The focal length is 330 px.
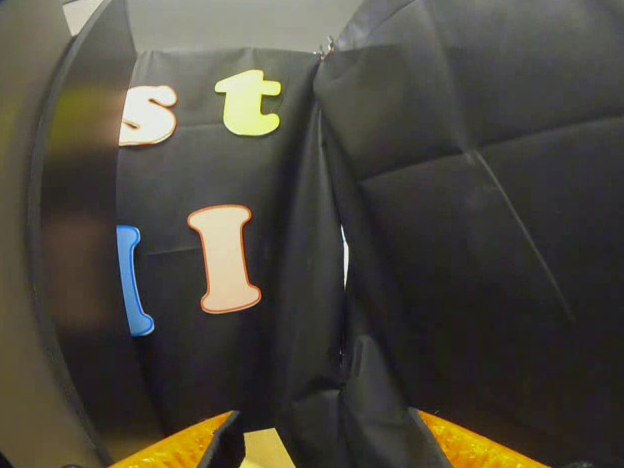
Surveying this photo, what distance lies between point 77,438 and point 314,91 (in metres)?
1.112

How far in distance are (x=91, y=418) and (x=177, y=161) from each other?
72.0cm

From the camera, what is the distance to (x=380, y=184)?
577mm

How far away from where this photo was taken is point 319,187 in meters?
0.922

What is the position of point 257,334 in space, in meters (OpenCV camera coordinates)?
(-0.156, 0.316, 0.848)

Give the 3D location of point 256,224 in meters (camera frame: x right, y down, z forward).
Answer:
(-0.152, -0.032, 0.873)

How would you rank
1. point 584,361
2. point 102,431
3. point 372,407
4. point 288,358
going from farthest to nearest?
point 288,358
point 372,407
point 102,431
point 584,361

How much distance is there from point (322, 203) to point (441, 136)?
0.525m

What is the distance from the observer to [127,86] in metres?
0.527

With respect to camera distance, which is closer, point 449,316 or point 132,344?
point 449,316

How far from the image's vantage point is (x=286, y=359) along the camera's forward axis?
0.869 m

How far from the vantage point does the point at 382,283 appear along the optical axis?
2.129ft

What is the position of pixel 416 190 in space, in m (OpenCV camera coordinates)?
(0.161, -0.081, 0.478)

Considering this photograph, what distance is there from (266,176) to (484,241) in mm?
666

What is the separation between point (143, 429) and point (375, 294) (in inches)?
23.17

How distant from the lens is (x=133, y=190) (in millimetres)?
732

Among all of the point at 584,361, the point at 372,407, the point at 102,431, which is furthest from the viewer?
the point at 372,407

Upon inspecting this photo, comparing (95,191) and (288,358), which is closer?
(95,191)

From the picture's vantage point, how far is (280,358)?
87.0cm

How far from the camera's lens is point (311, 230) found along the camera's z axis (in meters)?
0.913

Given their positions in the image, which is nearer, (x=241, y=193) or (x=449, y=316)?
(x=449, y=316)

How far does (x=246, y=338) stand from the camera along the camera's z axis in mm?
829

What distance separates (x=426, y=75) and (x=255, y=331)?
0.802 metres
